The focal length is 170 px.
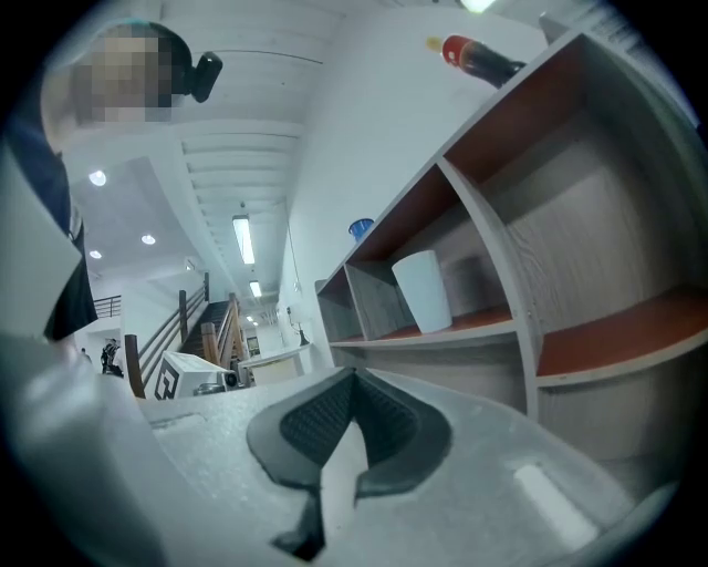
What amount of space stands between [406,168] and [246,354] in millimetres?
4628

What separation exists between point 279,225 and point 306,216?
148.2 cm

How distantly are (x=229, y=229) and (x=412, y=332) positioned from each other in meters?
2.853

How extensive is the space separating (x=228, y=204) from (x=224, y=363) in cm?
242.9

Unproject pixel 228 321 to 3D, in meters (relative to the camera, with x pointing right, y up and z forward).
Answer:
(-2.619, -0.785, 2.918)

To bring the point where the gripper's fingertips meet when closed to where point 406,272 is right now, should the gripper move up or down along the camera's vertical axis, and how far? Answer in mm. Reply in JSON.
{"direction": "up", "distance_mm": 70}

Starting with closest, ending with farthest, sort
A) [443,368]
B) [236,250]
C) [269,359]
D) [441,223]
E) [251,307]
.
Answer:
[441,223], [443,368], [269,359], [236,250], [251,307]

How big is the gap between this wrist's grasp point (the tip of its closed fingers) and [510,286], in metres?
0.167

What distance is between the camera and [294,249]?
5.486 ft

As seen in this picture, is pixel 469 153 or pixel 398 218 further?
pixel 398 218

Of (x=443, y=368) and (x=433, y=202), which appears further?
(x=443, y=368)

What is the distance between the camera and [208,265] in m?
2.336

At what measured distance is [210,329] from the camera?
70.18 inches

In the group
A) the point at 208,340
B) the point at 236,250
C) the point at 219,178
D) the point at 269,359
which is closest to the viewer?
the point at 269,359

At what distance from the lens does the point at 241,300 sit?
415.0cm

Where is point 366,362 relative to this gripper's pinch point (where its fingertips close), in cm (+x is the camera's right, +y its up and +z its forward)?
(5.3, -27.4, 54.5)

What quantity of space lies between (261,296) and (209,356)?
2.602m

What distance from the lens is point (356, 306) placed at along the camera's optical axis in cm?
39.5

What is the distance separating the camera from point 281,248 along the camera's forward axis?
2.548 meters

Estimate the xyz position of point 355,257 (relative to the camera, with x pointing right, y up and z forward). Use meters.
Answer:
(0.000, 0.064, 0.407)

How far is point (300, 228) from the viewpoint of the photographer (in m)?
1.368

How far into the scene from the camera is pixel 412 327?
0.379 m

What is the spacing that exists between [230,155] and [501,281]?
218.9cm

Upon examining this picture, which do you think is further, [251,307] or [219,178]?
[251,307]

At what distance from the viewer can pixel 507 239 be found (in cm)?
17.6

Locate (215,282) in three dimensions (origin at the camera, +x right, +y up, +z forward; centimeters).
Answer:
(-433.2, 2.2, 427.2)

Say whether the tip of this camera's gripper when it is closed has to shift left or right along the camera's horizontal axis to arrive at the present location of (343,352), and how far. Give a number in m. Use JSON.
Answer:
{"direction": "left", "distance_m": 0.041}
